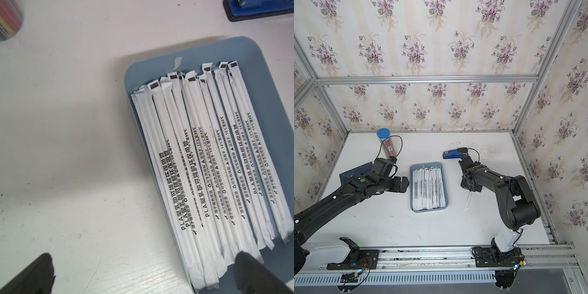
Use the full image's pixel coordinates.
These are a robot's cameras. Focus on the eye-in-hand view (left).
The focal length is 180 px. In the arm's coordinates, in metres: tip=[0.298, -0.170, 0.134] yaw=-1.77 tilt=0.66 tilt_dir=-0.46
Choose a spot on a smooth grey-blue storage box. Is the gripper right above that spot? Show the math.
Smooth grey-blue storage box: at (269, 110)
Spot straight below the gripper: (128, 222)
Error right in the image ≈ 0.183 m
Error up in the image ≈ 0.130 m
Image right, in the arm's axes = (cos(yaw), sin(yaw)) = (cos(-1.77), sin(-1.77)) = (-0.198, -0.980)
Image up, in the arm's axes = (-sin(yaw), cos(yaw)) = (0.980, -0.198)
Move = error right × image right + error up × image up = 0.183 × (-0.198, -0.980) + 0.130 × (0.980, -0.198) = (0.091, -0.205) m
Target = tip + move = (0.298, -0.170) + (0.091, -0.205) = (0.389, -0.375) m
Distance to move = √(0.091² + (-0.205)²) = 0.224 m
Lined up (within 0.02 m)? 0.224 ≥ 0.02, so no
